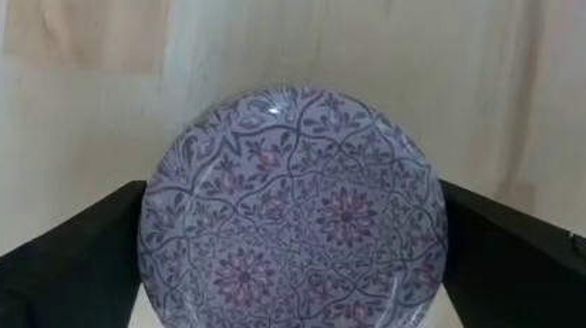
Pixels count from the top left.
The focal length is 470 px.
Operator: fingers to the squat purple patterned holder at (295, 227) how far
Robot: The squat purple patterned holder at (295, 227) is located 1.9 centimetres from the end effector's fingertips.
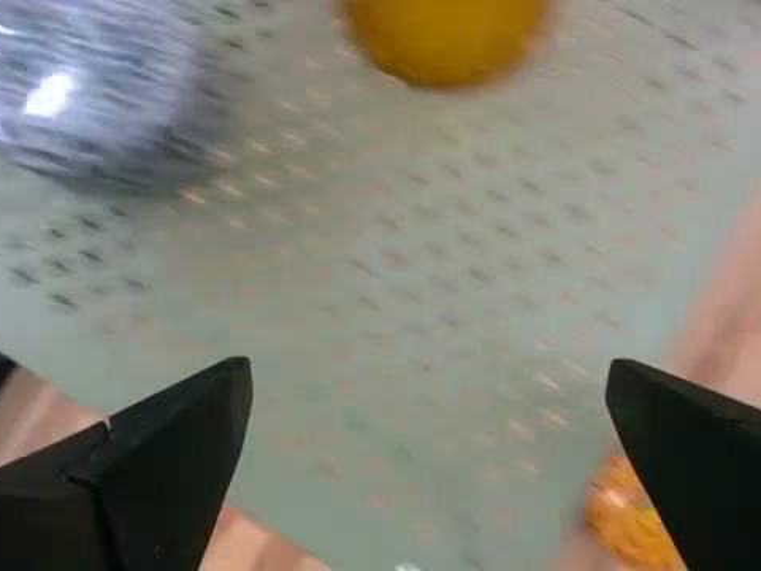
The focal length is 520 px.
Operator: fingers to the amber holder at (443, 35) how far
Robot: The amber holder at (443, 35) is located 10.1 centimetres from the end effector's fingertips.
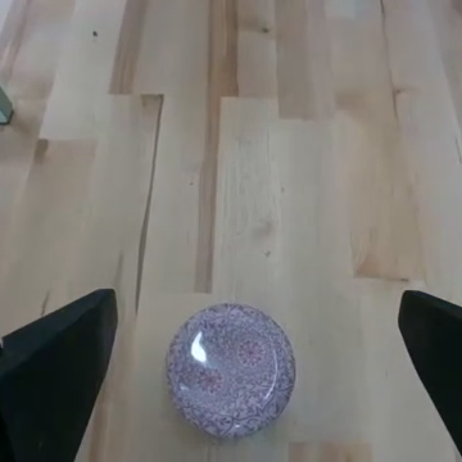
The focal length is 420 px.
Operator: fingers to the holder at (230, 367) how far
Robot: The holder at (230, 367) is located 9.5 centimetres from the end effector's fingertips.
